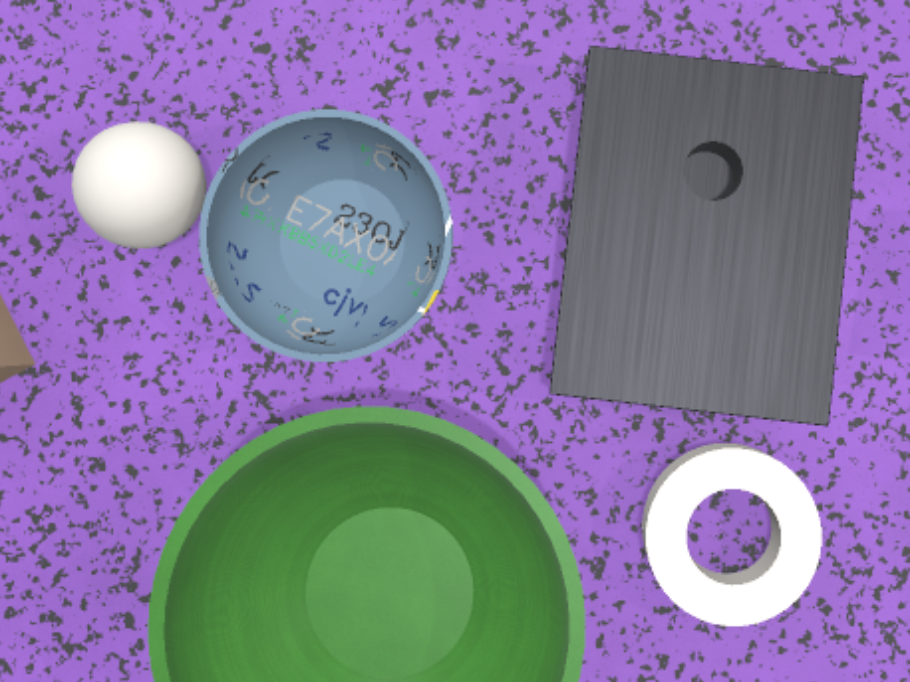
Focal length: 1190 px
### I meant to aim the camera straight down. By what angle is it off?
5°

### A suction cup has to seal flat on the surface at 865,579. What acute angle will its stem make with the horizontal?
90°

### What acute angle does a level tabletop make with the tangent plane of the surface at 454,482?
47°

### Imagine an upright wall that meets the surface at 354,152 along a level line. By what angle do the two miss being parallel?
41°

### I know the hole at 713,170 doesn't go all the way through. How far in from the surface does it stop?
0.02 m

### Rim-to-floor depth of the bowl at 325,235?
0.03 m

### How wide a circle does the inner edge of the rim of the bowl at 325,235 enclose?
0.08 m

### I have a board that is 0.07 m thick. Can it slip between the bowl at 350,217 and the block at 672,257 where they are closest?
Nope

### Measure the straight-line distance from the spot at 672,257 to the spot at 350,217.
0.12 m

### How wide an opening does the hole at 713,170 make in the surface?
0.02 m

